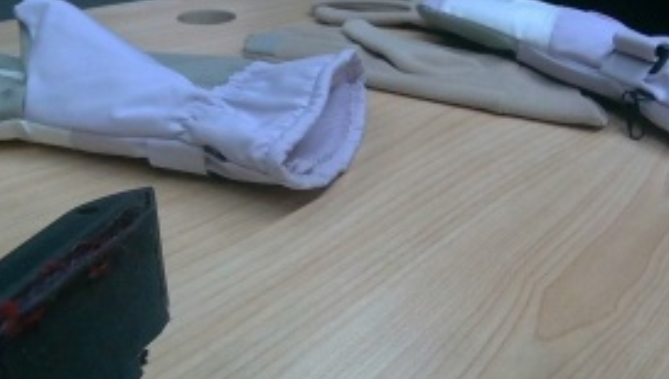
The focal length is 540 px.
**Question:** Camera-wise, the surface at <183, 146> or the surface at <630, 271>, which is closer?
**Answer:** The surface at <630, 271>

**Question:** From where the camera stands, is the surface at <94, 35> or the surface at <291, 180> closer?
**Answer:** The surface at <291, 180>

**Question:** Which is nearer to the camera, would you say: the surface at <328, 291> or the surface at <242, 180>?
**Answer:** The surface at <328, 291>

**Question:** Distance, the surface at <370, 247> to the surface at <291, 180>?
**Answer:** 4.1cm

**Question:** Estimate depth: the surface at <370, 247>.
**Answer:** 20.8cm

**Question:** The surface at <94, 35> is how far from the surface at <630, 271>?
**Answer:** 26.4cm

